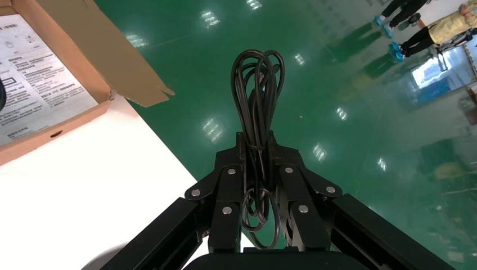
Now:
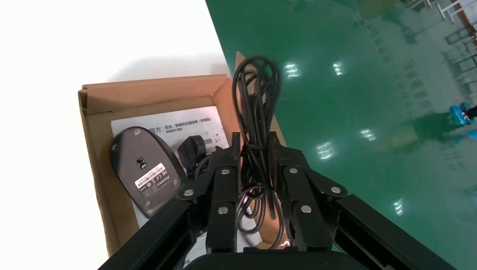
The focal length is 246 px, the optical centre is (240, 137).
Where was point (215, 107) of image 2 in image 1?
[19, 15]
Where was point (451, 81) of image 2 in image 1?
out of view
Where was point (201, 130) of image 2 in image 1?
[11, 36]
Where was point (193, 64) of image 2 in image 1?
out of view
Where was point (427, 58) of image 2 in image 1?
out of view
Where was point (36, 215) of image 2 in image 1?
out of view
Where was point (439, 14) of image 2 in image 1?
out of view
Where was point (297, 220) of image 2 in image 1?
on the gripper
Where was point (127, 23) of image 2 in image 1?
out of view
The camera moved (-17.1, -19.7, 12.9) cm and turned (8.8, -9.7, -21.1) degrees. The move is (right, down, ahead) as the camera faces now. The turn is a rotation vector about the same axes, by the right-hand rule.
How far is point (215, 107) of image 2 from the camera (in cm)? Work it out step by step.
In image 1: (19, 15)
Lens distortion: small
With the camera's turn undone = (19, 15) rotated by (-8.8, 9.7, 21.1) degrees = (137, 17)
Shift in y = 17 - 107 = -90 px
Pixels from centre = 17 - 137 = -120 px
Depth = (focal length × move down - pixels from centre × move ahead) / shift = (246 × (-19.7) - (-120) × 12.9) / (-90) = (-4846.2 - (-1548)) / (-90) = -3298.2 / (-90) = 36.6 cm
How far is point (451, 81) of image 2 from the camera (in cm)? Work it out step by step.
In image 1: out of view, so can't triangulate
Depth ≈ 308.3 cm
